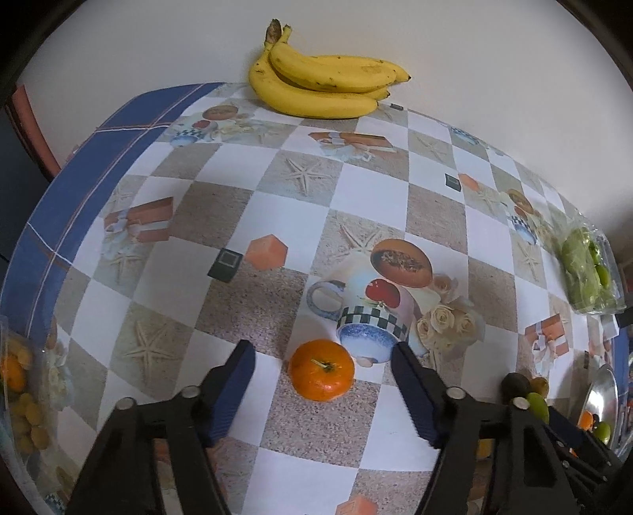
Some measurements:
depth reading for the small orange mandarin at (321, 370) ... 12.3 cm
point (461, 378) range from camera ... 15.3 cm
measured distance the small orange mandarin at (321, 370) to point (251, 393) ... 5.4 cm
point (172, 347) observed depth ... 14.4 cm
true distance point (350, 228) to point (169, 117) ... 32.7 cm
point (449, 331) z-depth ... 16.7 cm
nearest pick (point (251, 393), point (400, 139)) ... point (251, 393)
